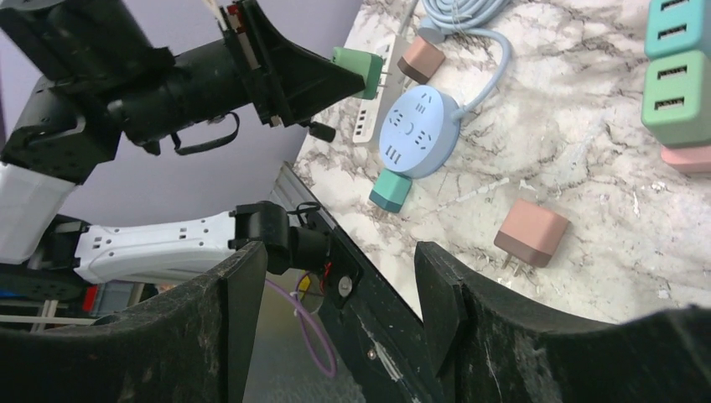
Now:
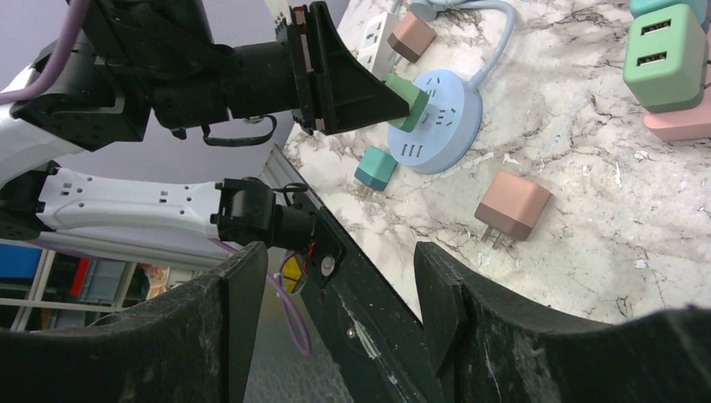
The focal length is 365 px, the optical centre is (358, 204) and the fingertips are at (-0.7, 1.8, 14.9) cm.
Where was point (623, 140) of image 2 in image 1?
[640, 170]
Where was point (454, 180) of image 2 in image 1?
[470, 205]
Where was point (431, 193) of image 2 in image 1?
[447, 216]
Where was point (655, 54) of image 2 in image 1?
[672, 99]
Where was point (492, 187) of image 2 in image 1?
[510, 214]
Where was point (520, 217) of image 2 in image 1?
[539, 244]
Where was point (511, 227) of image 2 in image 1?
[531, 255]
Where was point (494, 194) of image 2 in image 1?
[512, 221]
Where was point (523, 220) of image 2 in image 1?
[543, 248]
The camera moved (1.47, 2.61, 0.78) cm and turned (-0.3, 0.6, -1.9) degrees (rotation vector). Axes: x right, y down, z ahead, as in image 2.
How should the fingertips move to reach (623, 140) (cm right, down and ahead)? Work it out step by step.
Match in image 1: (640, 170)
Lens distortion: small
Corrected for the turn = (640, 170) rotated by (0.3, -0.6, 1.9) degrees = (635, 178)
Shift in y = 178 - 140 = 38 px
Pixels from centre = 178 - 204 = -26 px
Depth = (focal length * move down - pixels from centre * move ahead) / shift = (365 * 2.61 - (-26) * 0.78) / 38 = (952.65 - (-20.28)) / 38 = 972.93 / 38 = 25.6 cm
Right of the camera ~ 18.9 cm
Down from the camera ~ -4.5 cm
Offset = (right, down, depth) - fingertips = (18.9, -4.5, 25.6) - (-0.7, 1.8, 14.9) = (19.6, -6.3, 10.7) cm
Between the fingers? no
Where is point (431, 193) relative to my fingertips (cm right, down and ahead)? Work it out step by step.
Match in image 1: (447, 216)
Lens distortion: small
Corrected for the turn = (447, 216) rotated by (0.3, -0.6, 1.9) degrees = (443, 217)
Shift in y = 217 - 193 = 24 px
Pixels from centre = 217 - 204 = 13 px
Depth = (focal length * move down - pixels from centre * move ahead) / shift = (365 * 2.61 - 13 * 0.78) / 24 = (952.65 - 10.14) / 24 = 942.51 / 24 = 39.3 cm
Right of the camera = (x - centre x) * depth / focal length = (431 - 358) * 39.3 / 365 = 7.9 cm
Down from the camera = (y - centre y) * depth / focal length = (193 - 204) * 39.3 / 365 = -1.2 cm
Offset = (right, down, depth) - fingertips = (7.9, -1.2, 39.3) - (-0.7, 1.8, 14.9) = (8.6, -3.0, 24.4) cm
Between the fingers? no
